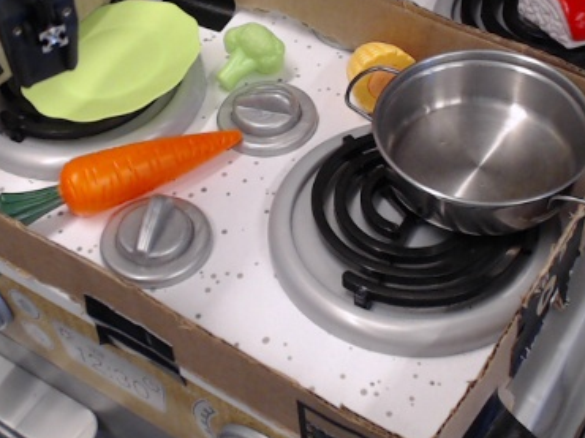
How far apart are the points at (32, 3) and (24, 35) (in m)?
0.01
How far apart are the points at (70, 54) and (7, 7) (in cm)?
4.2
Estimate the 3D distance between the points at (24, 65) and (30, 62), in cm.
1.2
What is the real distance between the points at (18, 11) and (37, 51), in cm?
3.2
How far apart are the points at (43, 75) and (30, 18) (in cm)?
4.3
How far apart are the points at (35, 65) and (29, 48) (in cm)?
2.2
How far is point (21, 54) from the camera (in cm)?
36.6
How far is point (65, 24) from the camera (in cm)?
36.7
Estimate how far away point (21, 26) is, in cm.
35.5
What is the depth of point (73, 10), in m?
0.36
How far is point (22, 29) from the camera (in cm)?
35.7
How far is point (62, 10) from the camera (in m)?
0.36
